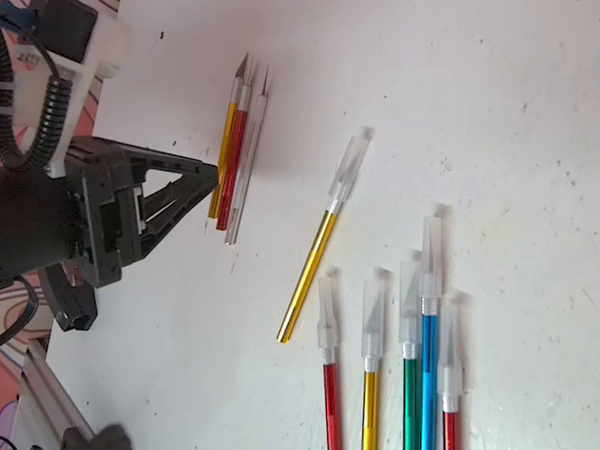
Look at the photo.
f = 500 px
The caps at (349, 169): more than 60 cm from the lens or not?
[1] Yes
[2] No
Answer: [2]
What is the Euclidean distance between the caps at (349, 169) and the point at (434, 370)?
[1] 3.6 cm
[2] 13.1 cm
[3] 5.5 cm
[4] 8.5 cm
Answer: [2]
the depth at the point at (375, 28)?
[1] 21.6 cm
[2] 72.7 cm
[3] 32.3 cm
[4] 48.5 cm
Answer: [3]
